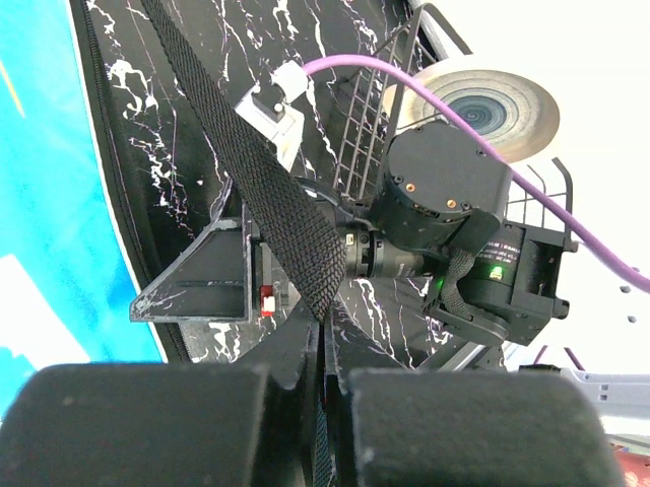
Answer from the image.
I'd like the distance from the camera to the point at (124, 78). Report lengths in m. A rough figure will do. It's 0.31 meters away.
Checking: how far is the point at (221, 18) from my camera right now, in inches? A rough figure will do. Approximately 14 inches.
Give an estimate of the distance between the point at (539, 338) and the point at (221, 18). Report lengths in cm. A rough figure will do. Somewhere around 38 centimeters.
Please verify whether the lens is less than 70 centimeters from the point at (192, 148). Yes
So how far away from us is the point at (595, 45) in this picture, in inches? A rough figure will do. 24 inches, roughly.
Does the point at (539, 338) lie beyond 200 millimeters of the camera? Yes
